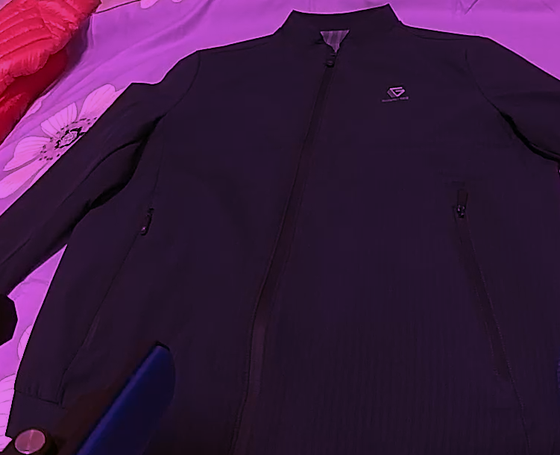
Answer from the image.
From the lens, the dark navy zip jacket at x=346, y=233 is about 39.2 centimeters away.
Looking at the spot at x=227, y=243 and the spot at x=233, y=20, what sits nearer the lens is the spot at x=227, y=243.
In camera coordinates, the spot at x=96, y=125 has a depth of 62.5 centimeters.
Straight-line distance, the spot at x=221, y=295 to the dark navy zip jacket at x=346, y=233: 11.9 centimeters.
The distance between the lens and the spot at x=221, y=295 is 38.4 centimeters.
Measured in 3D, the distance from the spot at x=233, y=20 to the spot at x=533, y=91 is 54.8 centimeters.
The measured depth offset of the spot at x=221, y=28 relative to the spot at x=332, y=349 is 45.2 centimeters.
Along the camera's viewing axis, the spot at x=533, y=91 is 45.3 centimeters out.
